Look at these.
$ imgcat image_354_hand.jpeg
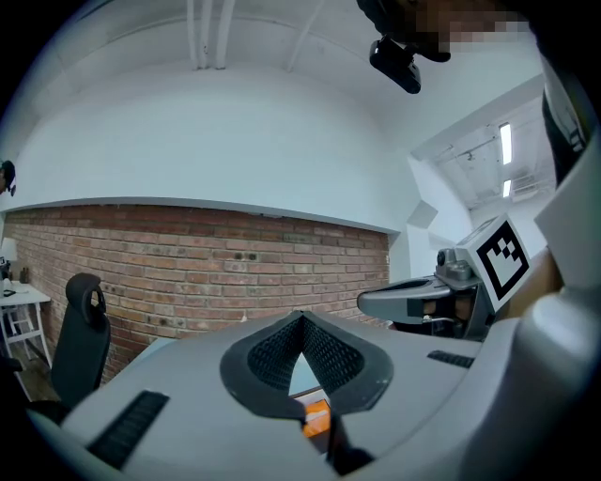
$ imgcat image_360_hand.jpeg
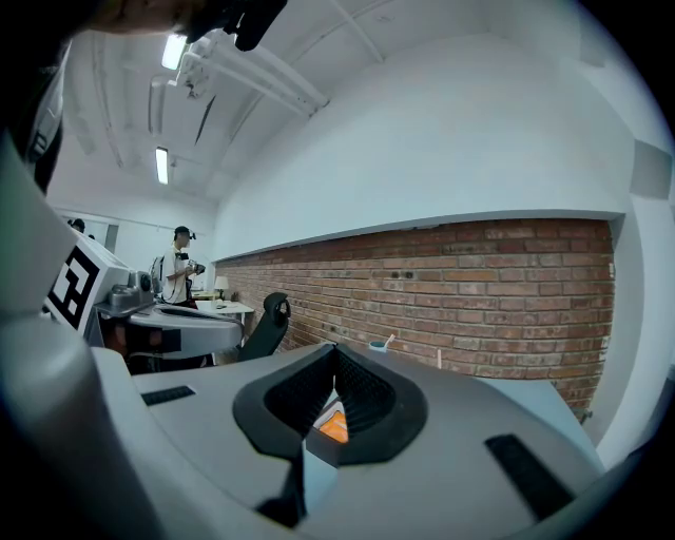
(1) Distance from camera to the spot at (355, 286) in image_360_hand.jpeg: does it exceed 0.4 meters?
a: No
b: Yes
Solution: b
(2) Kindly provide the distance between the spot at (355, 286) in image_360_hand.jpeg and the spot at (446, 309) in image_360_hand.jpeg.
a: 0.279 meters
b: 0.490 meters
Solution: b
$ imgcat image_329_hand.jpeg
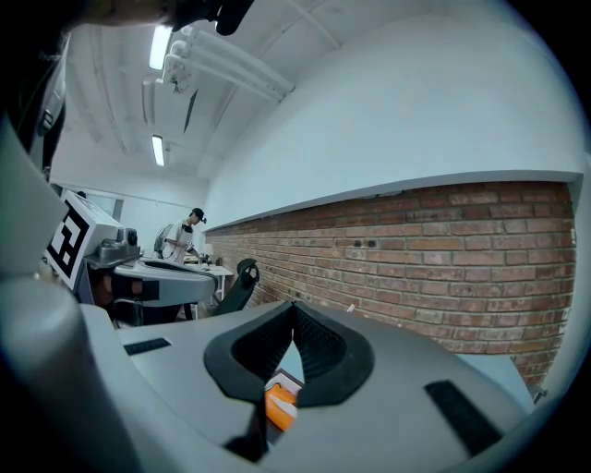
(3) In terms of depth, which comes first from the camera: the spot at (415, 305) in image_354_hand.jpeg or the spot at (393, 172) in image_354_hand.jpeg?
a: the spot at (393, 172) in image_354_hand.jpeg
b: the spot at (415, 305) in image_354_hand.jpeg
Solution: b
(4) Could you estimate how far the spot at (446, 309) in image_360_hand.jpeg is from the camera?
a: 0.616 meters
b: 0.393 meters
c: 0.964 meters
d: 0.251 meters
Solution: a
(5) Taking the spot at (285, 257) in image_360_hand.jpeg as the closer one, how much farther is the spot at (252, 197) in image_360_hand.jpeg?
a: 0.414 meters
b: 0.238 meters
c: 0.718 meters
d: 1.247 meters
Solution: a
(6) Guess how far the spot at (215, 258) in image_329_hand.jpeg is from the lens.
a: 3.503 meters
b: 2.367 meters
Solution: b
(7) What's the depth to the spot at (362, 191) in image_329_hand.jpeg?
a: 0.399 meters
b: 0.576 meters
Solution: b
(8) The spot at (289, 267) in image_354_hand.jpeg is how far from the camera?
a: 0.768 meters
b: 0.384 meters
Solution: a
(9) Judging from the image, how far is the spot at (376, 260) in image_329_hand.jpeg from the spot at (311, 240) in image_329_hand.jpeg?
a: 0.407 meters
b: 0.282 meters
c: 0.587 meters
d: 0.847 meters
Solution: a
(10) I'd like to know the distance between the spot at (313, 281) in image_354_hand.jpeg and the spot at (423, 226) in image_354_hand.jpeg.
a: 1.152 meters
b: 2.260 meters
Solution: a
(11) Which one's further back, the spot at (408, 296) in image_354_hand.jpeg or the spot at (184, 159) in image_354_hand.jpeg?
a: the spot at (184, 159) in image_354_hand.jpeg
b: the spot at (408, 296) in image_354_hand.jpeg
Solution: a
